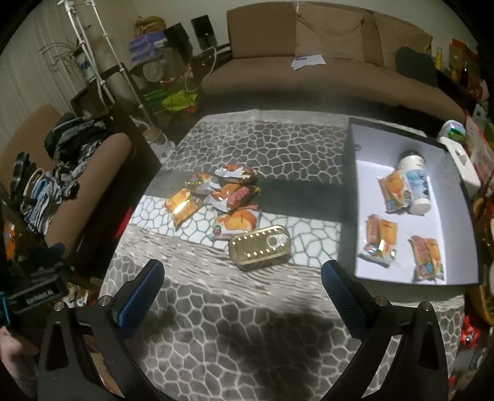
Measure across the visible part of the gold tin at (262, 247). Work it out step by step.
True size ≈ 9.9 cm
Opposite edges: (229, 255), (291, 241)
Size in the image = √((291 − 229)² + (255 − 241)²) = 64 px
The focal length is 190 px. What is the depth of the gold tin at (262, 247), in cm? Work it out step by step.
Depth = focal length × true size ÷ size in the image = 190 × 9.9 ÷ 64 = 29.4 cm
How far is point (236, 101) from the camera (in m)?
1.066
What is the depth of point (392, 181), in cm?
30.3
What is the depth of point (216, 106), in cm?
114.0
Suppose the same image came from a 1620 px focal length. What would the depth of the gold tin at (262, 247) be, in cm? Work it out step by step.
Depth = focal length × true size ÷ size in the image = 1620 × 9.9 ÷ 64 = 250.6 cm
